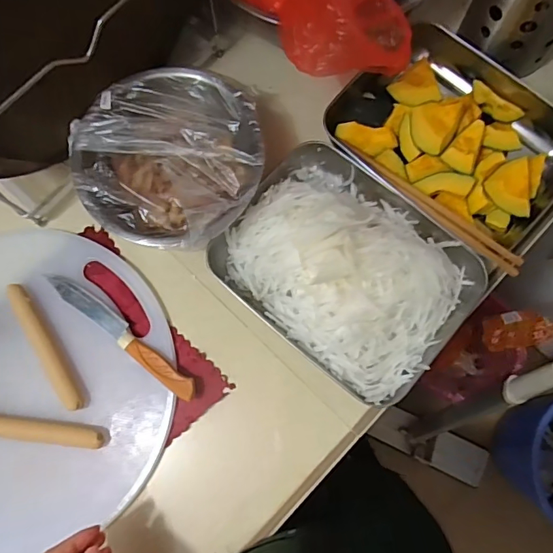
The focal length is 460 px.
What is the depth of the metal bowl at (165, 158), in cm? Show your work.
Edge pixels: (68, 158), (264, 158)
Physical size ≈ 21.6 cm
Size in the image = 264 - 68 = 196 px
Depth = focal length × physical size / size in the image = 460 × 21.6 / 196 = 50.7 cm
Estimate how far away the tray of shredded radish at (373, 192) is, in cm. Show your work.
Edge pixels: (254, 195), (444, 346)
Physical size ≈ 25.7 cm
Size in the image = √((444 - 254)² + (346 - 195)²) = 243 px
Depth = focal length × physical size / size in the image = 460 × 25.7 / 243 = 48.7 cm
